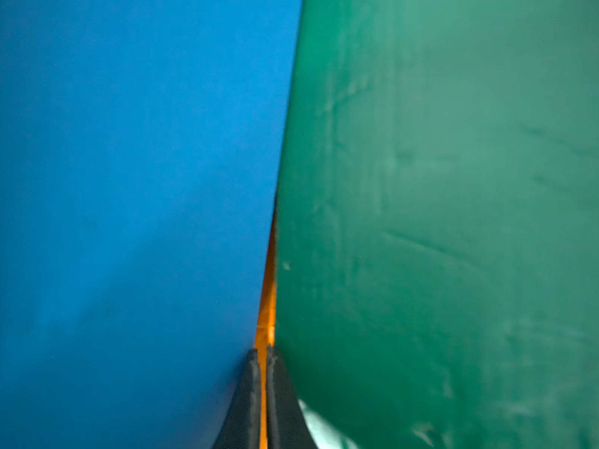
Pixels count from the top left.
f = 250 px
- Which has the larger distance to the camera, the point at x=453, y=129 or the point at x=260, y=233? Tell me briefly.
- The point at x=260, y=233, I'd say.
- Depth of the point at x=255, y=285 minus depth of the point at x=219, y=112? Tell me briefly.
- By about 3 centimeters.
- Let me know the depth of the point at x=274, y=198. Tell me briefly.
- Approximately 10 centimeters.
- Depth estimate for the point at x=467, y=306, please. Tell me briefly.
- 7 centimeters from the camera.
